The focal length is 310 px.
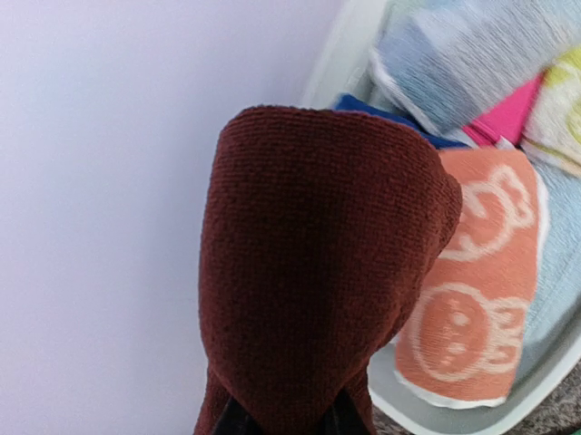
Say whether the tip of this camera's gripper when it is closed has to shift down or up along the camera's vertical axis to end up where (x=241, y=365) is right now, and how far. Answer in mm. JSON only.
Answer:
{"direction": "up", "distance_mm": 22}

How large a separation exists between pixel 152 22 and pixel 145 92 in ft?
0.186

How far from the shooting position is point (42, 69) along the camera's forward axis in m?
0.158

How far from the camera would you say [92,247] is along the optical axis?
23.5 centimetres

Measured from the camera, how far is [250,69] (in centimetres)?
24.8

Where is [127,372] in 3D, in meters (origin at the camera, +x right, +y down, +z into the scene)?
(-0.184, 0.182, 0.308)

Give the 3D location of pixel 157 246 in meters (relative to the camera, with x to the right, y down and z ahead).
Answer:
(-0.115, 0.025, 0.270)

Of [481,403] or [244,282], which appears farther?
[481,403]

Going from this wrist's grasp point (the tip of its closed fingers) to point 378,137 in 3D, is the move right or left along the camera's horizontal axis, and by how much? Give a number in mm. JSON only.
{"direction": "right", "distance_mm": 17}

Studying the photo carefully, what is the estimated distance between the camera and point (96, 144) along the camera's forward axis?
206mm

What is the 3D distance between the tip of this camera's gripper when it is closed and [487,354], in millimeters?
93

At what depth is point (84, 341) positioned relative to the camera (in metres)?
0.262

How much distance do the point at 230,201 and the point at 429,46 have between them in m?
0.141

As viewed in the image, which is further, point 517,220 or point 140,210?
point 140,210

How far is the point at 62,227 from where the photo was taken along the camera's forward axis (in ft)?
0.697

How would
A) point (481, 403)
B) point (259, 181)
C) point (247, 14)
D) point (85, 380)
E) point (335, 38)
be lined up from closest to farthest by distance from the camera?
point (259, 181) → point (481, 403) → point (247, 14) → point (335, 38) → point (85, 380)

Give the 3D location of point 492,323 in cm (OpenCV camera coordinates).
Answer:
(9.4, 4.7, 11.2)

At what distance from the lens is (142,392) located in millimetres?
332

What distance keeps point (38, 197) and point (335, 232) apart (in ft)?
0.795

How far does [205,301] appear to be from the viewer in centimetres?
6.7

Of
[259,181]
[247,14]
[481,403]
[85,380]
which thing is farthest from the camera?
[85,380]

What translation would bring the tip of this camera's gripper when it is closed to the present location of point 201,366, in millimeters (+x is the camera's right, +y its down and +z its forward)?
(-109, 141, 278)

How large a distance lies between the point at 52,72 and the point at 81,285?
184 mm

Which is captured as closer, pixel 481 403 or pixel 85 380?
pixel 481 403

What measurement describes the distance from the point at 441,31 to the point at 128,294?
0.323 meters

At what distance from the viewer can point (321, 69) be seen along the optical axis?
257 millimetres
